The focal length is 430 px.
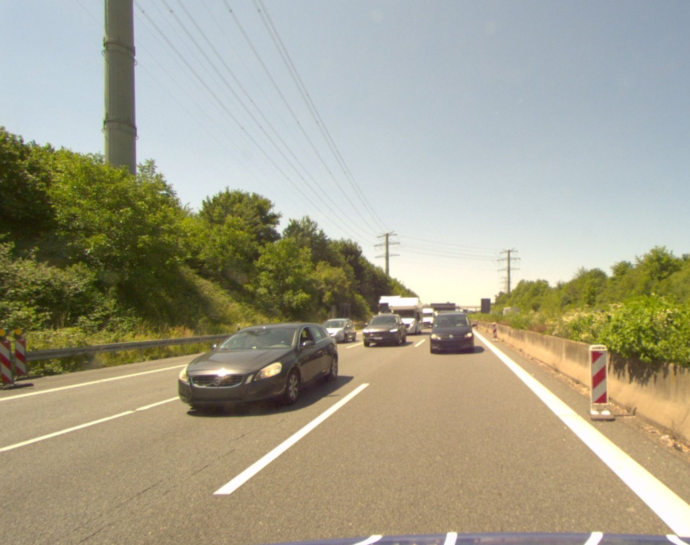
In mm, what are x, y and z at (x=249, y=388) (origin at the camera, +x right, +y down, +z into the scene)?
(-1426, 1900, 7340)

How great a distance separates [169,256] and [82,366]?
12.7 meters

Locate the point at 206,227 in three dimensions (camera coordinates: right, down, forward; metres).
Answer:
(-11.17, -3.61, 42.24)

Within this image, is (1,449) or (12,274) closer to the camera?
(1,449)

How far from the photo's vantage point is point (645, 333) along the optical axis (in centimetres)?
516

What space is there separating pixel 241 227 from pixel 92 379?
2974 centimetres

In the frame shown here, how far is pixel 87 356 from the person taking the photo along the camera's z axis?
1746 cm

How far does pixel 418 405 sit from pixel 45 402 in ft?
27.1

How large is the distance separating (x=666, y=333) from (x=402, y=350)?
50.2 ft

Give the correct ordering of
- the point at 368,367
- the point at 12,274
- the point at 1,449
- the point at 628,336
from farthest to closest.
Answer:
the point at 12,274 > the point at 368,367 > the point at 1,449 > the point at 628,336

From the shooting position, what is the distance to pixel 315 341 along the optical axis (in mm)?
9801

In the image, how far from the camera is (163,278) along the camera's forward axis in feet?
94.7

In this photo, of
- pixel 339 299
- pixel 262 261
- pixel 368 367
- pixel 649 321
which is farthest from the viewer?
pixel 339 299

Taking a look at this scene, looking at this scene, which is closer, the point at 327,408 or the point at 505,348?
the point at 327,408

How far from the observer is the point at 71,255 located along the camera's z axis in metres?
25.8

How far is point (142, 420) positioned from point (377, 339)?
46.4ft

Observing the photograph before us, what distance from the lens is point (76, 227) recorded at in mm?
27170

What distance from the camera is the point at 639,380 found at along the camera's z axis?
5.23 m

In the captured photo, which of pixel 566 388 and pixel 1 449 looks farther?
pixel 566 388

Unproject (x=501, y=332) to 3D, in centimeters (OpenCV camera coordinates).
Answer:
(951, 355, 2426)

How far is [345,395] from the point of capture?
914 cm

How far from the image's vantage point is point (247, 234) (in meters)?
43.8

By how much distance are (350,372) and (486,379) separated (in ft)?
14.2
